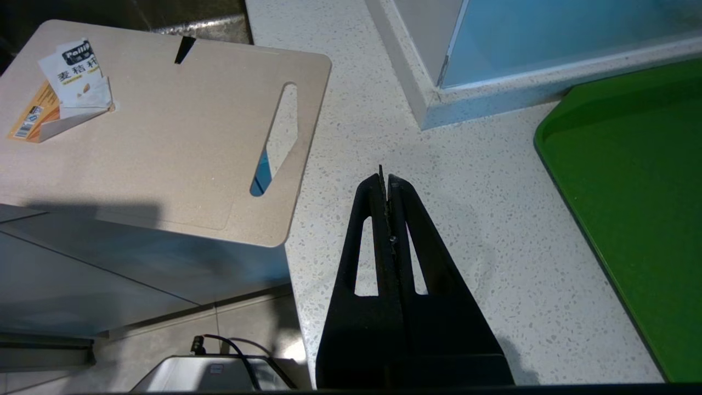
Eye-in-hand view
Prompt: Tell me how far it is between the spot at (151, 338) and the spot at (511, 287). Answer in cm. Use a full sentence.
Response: The vector from the spot at (151, 338) to the spot at (511, 287) has a length of 117.0 cm.

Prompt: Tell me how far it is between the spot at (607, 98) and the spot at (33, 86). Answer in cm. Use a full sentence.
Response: The vector from the spot at (607, 98) to the spot at (33, 86) has a length of 64.3 cm.

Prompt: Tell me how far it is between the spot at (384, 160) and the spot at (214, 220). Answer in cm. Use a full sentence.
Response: The vector from the spot at (384, 160) to the spot at (214, 220) has a length of 18.2 cm.

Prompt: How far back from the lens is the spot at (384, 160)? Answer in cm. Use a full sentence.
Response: The spot at (384, 160) sits 37.8 cm from the camera.

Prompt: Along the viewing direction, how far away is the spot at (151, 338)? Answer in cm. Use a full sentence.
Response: The estimated depth of the spot at (151, 338) from the camera is 111.7 cm.

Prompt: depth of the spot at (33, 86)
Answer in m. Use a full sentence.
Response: The range from the camera to the spot at (33, 86) is 0.408 m.

